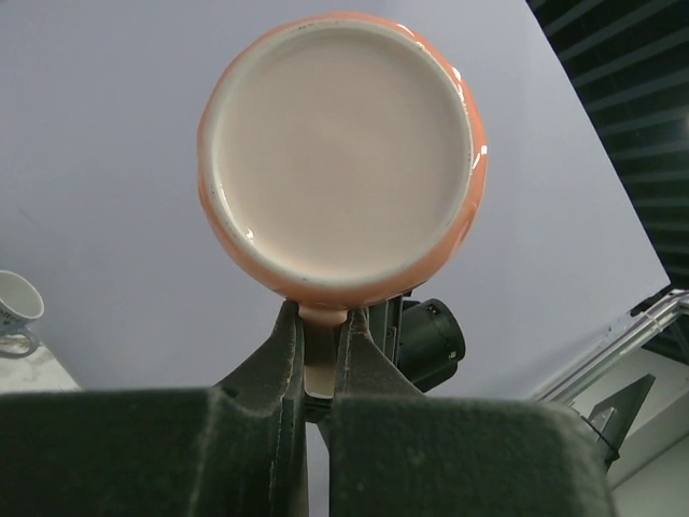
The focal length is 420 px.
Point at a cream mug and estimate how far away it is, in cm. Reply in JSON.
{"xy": [342, 148], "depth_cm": 11.9}
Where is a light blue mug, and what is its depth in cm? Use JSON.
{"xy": [23, 307], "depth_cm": 50.0}
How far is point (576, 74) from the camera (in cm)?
220.7
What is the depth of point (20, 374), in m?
0.542
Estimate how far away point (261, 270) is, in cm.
11.5
